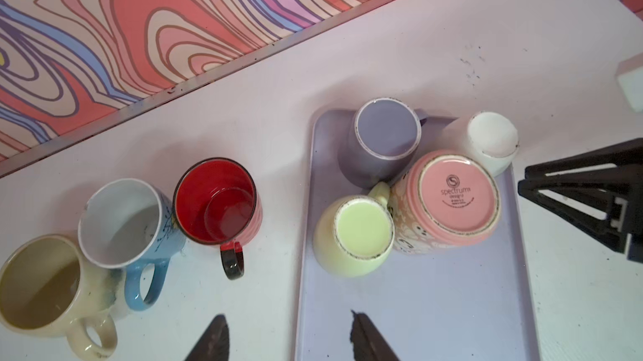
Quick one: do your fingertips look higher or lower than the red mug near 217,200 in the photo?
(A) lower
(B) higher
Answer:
(A)
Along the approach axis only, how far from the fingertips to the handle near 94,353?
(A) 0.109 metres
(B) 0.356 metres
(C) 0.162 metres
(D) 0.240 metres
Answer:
(A)
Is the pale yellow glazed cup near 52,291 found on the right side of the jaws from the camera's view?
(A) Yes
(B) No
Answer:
(B)
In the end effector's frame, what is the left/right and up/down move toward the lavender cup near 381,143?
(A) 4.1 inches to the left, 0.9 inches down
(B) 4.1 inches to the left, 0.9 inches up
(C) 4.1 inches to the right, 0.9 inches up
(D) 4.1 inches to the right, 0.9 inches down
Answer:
(D)
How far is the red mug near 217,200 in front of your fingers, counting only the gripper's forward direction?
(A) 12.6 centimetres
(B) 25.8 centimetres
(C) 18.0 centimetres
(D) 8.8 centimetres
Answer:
(B)
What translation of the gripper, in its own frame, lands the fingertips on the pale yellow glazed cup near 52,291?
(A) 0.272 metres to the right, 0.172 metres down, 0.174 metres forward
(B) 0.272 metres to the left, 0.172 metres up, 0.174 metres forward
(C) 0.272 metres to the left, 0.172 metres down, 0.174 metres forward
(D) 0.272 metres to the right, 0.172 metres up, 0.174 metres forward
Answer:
(C)
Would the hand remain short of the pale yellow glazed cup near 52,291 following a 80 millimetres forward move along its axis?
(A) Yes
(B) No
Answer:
(A)
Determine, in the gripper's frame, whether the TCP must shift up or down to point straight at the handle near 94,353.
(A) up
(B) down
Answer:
(B)
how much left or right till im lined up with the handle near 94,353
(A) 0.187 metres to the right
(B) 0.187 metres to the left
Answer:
(B)
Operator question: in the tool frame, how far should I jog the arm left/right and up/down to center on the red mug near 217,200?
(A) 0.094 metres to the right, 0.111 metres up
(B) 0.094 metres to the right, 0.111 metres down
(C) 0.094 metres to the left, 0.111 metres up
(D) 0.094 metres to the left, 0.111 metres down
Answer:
(D)
